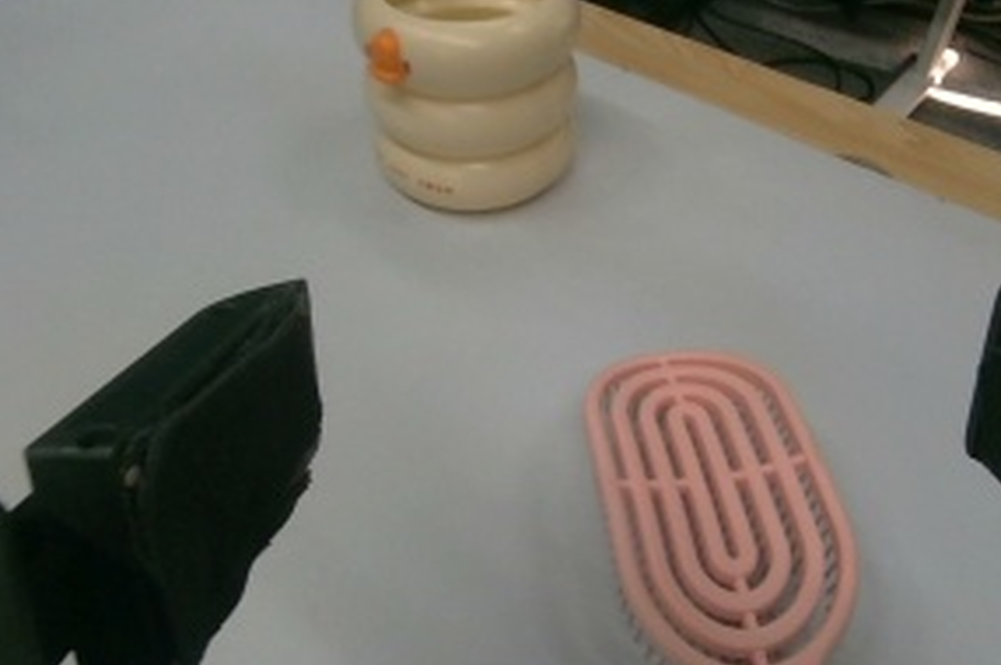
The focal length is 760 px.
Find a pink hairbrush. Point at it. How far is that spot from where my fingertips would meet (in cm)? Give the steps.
Where the fingertips would meet: at (626, 323), depth ~ 11.2 cm
Pink hairbrush: at (729, 526), depth ~ 23.2 cm
Forward = object depth - fingertip depth = 23.2 - 11.2 = 12.0 cm
Right of the fingertips ~ 4.1 cm
Down from the fingertips ~ 6.9 cm
Distance = sqrt(forward**2 + right**2 + down**2) = sqrt(12.0**2 + 4.1**2 + 6.9**2) = 14.4 cm
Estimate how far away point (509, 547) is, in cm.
25.8
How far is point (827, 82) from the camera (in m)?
1.66
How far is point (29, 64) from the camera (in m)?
0.47
